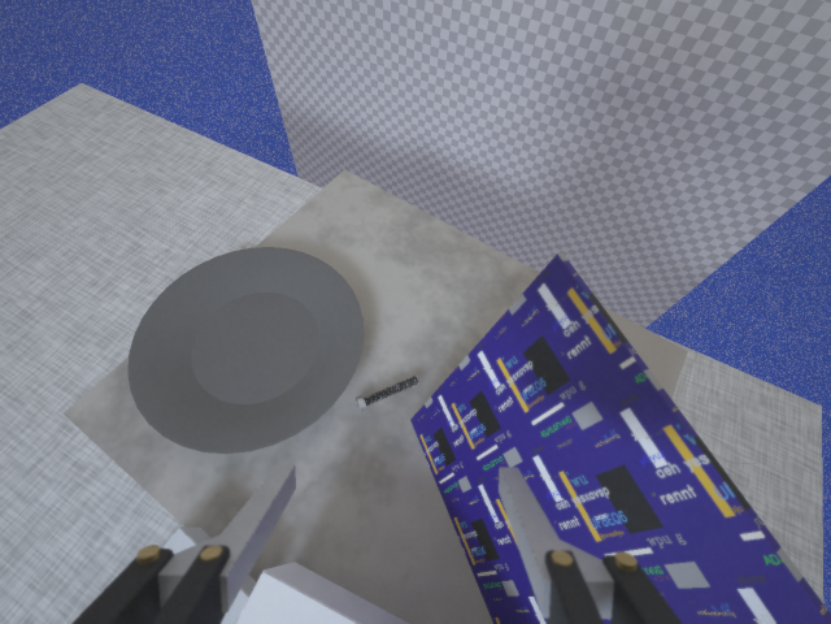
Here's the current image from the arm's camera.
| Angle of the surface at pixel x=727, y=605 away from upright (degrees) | 18° |
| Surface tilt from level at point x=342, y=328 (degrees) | 23° |
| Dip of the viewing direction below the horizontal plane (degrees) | 60° |
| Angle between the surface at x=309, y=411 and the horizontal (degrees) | 23° |
